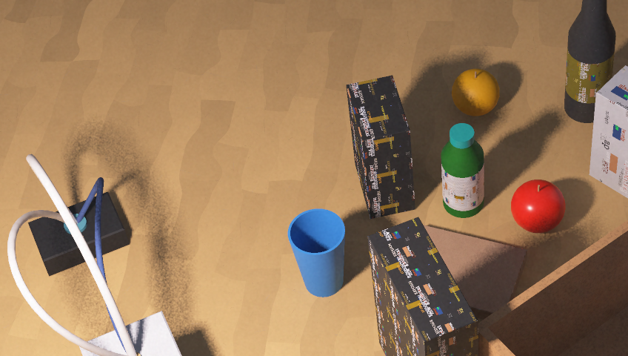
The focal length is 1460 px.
More than 8 feet between the camera and the bottle at (463, 173)?
A) Yes
B) No
B)
More than 10 feet between the camera and the cup at (318, 239)?
A) Yes
B) No
B)
More than 3.9 feet between the camera and the spot at pixel (308, 277)?
A) No
B) Yes
B)
More than 9 feet between the camera and the box at (418, 297)?
A) No
B) Yes
A)
More than 2 feet between the camera and the spot at pixel (526, 211)?
A) No
B) Yes
B)
